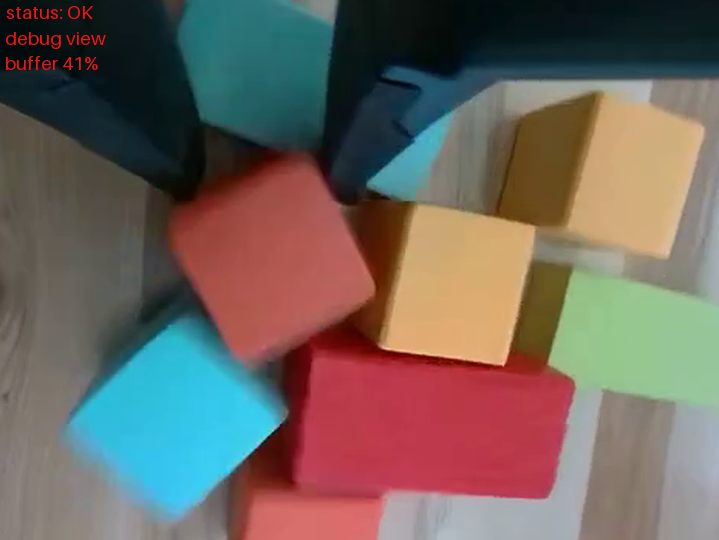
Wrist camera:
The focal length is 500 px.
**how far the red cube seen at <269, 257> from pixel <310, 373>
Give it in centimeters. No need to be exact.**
2

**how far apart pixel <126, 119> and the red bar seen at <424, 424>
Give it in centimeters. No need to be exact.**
7

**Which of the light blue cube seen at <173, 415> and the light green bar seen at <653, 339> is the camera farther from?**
light green bar

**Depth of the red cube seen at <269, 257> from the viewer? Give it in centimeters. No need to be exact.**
8

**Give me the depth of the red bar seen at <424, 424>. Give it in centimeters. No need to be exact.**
10

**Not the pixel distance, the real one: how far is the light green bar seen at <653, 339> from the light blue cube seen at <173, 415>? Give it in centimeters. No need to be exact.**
11

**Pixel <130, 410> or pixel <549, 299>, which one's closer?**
pixel <130, 410>

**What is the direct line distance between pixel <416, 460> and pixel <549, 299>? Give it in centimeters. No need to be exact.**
5

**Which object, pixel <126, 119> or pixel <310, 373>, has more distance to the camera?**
pixel <310, 373>

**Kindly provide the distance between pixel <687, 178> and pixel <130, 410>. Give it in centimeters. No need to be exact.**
12

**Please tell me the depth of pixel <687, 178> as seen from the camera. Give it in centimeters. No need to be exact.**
11

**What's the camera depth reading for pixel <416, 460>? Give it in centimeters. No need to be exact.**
10

